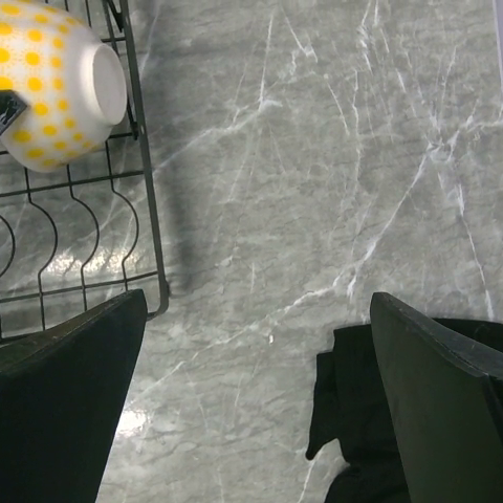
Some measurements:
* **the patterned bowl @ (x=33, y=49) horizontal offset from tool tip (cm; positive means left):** 13.7
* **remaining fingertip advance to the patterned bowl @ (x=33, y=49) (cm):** 16.5
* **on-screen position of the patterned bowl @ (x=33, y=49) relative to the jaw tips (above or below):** above
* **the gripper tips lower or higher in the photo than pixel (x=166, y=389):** higher
